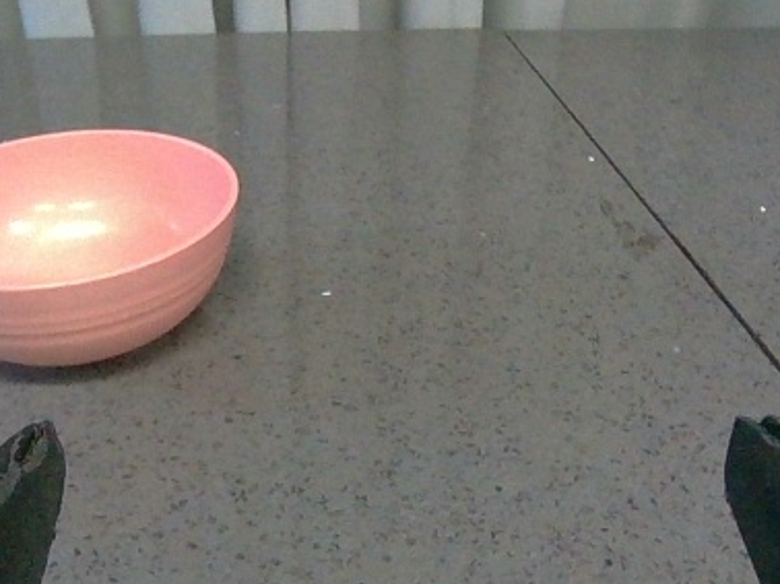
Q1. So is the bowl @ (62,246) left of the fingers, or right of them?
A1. Should be left.

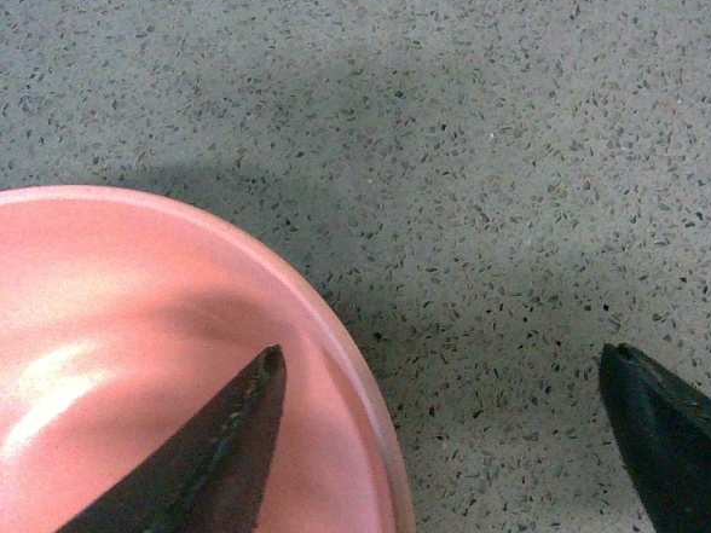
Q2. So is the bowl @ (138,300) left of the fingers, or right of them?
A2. Should be left.

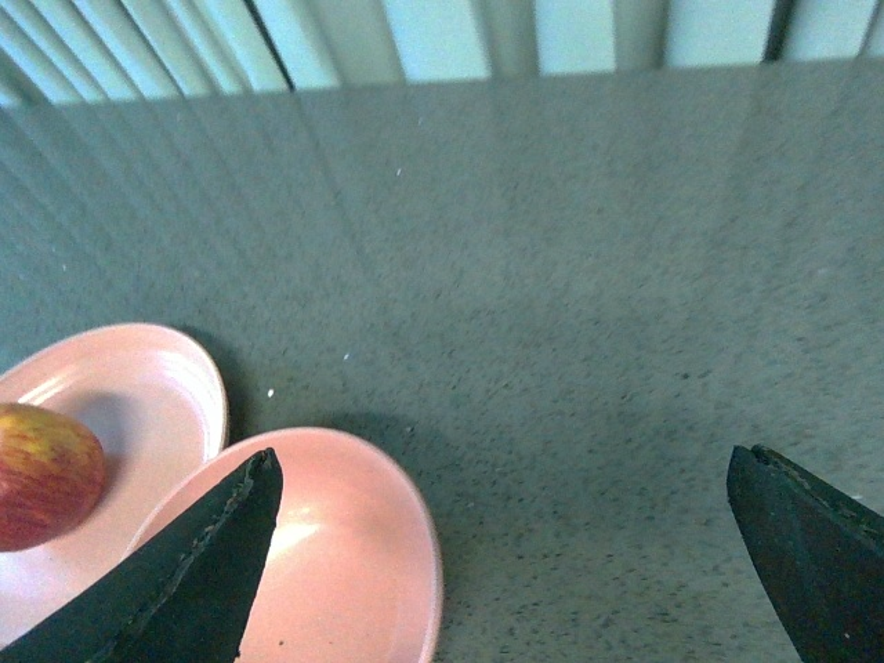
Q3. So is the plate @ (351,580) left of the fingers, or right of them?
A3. Should be left.

